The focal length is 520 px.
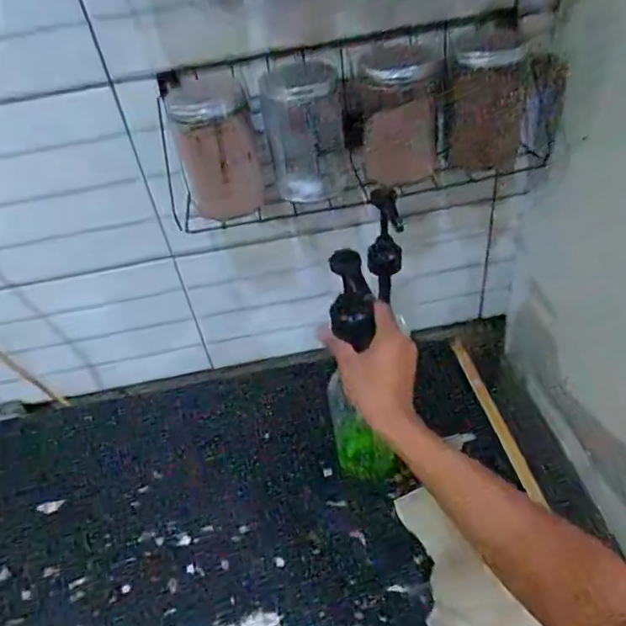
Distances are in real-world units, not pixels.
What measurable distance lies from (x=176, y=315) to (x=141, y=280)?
83mm

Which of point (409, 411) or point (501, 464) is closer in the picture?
point (409, 411)

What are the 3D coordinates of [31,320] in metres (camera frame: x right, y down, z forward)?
(-0.451, 0.013, 0.837)

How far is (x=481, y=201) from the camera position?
0.814 meters

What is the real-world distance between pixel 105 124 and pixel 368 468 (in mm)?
565

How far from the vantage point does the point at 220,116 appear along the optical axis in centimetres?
57.1

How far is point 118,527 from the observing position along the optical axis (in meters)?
0.723

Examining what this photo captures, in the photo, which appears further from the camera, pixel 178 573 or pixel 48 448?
pixel 48 448

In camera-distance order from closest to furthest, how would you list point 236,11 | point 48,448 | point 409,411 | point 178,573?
point 409,411 < point 236,11 < point 178,573 < point 48,448

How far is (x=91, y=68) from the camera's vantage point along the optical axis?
620 millimetres

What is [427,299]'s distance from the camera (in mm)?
963

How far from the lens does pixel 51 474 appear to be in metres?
0.789

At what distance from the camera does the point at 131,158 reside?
2.288ft

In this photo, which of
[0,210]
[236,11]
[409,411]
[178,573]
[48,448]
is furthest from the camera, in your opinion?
[48,448]

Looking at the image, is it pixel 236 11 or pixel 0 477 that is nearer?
pixel 236 11

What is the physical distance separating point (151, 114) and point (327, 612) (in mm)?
647

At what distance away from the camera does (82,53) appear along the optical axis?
60.9 cm

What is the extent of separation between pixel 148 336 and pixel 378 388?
20.74 inches

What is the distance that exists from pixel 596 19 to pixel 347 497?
640 mm

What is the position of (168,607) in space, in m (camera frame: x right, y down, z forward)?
(-0.175, 0.357, 0.633)

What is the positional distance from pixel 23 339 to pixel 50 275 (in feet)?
0.443

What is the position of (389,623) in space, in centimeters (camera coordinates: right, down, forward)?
(8.8, 35.7, 60.0)

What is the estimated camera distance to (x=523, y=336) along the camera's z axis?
0.897m
